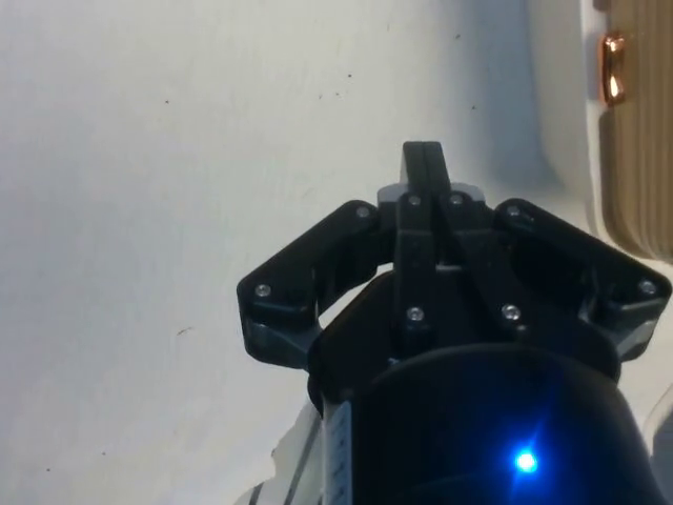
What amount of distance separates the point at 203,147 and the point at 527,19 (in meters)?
0.273

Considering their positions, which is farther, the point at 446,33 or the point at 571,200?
the point at 571,200

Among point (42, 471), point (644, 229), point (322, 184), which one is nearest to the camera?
point (644, 229)

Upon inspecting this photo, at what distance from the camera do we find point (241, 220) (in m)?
0.552

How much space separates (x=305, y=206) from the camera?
0.554 metres

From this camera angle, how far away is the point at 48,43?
0.462 m

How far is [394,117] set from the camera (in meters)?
0.525

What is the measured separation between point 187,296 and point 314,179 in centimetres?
16.0

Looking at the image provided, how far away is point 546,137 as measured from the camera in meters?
0.535

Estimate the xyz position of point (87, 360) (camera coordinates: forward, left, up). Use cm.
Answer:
(60.1, 23.4, -9.0)

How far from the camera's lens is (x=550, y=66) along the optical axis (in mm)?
465

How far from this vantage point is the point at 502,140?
54.8 centimetres

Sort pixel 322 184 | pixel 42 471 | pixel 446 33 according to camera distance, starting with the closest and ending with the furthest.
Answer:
pixel 446 33 → pixel 322 184 → pixel 42 471

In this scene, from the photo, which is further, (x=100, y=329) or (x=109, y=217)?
(x=100, y=329)

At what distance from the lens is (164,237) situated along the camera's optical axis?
55.0 centimetres

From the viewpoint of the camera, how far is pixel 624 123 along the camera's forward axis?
1.293 feet

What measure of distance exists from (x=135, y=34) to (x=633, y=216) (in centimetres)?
37.1

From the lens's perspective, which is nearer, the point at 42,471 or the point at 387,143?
the point at 387,143

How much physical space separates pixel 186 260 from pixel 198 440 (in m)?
0.215

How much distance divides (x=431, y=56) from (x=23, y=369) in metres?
0.457

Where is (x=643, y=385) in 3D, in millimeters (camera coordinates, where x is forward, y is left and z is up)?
(724, -341, -136)

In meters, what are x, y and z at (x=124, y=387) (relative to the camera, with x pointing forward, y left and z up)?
(0.623, 0.207, -0.120)

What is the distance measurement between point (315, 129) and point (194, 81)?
0.332 ft
